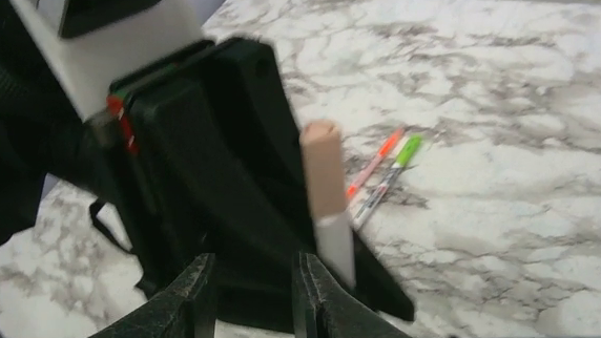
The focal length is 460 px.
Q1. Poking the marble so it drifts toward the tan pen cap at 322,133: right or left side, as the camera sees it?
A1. Right

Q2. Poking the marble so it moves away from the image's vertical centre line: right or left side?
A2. Left

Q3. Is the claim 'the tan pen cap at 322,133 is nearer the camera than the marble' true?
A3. Yes

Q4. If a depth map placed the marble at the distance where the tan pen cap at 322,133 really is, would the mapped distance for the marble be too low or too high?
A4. Too low

